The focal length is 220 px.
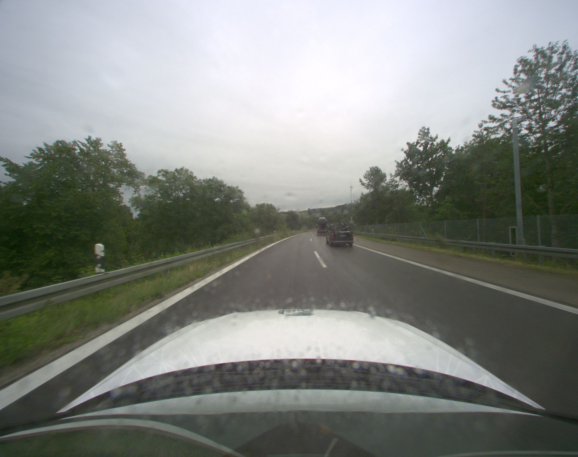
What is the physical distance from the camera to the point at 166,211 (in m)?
33.5

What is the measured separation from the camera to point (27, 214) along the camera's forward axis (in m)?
13.6

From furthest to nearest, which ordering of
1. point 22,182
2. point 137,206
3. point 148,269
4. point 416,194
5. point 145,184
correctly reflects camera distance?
point 137,206 > point 416,194 > point 145,184 > point 22,182 > point 148,269

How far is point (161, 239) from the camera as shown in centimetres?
3782

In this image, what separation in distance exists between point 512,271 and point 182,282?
409 inches

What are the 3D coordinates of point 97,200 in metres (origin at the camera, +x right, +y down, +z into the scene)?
(-13.32, -1.83, 14.72)

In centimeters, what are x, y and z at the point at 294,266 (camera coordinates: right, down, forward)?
(7, 151, 839)

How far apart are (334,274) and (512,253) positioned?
9244mm

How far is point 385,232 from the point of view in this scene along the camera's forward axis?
2600 centimetres

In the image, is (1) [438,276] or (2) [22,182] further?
(2) [22,182]

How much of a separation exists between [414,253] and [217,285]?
11078mm

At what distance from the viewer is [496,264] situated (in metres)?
8.57

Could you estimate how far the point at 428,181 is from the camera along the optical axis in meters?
21.9

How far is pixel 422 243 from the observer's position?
17133mm

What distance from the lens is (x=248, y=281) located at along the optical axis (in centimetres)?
620

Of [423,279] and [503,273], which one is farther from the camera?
[503,273]

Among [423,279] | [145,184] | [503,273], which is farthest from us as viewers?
[145,184]

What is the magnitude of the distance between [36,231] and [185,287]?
14.3m

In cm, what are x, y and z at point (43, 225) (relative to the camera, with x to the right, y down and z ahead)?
(-1483, -8, 1284)

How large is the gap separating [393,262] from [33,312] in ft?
32.6

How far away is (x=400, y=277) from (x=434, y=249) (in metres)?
9.35

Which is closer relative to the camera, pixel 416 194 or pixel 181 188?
pixel 416 194

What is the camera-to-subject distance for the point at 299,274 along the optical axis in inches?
279
